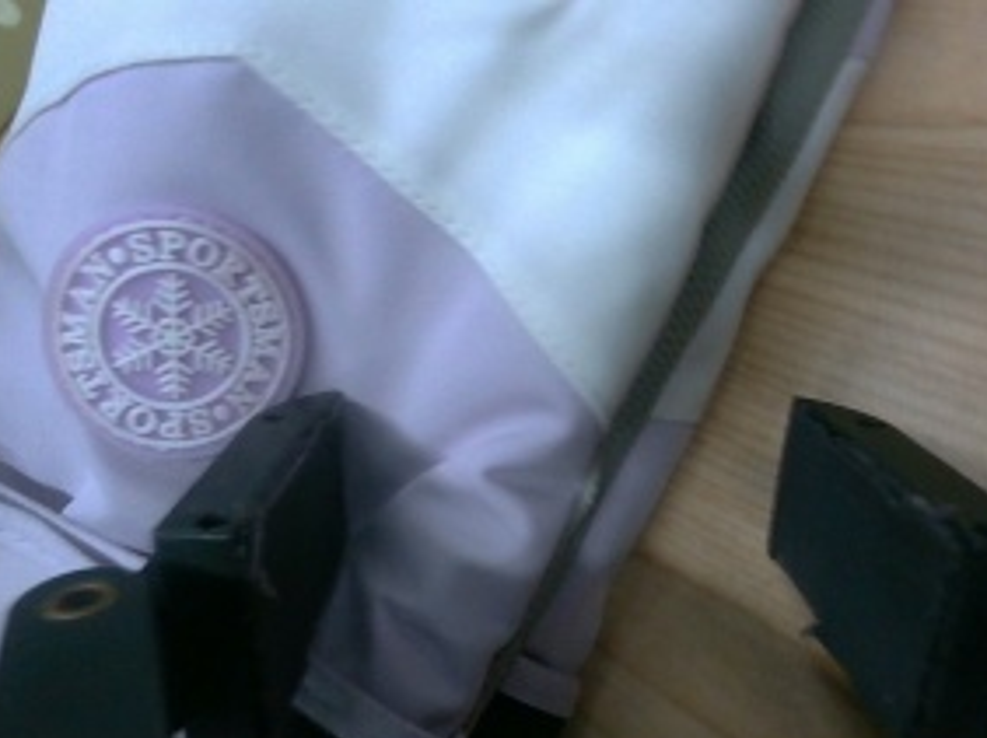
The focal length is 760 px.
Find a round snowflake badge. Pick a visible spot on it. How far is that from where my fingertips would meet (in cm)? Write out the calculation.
Where the fingertips would meet: pixel (545, 463), depth ≈ 11.2 cm
Round snowflake badge: pixel (173, 320), depth ≈ 9.4 cm
Forward = object depth − fingertip depth = 9.4 − 11.2 = -1.8 cm
Right of the fingertips ≈ -4.7 cm
Down from the fingertips ≈ -1.9 cm
Total distance = √(forward² + right² + down²) = √((-1.8)² + (-4.7)² + (-1.9)²) = 5.4 cm
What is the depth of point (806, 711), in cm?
9.8
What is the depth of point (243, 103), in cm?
9.3
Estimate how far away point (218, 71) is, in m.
0.093
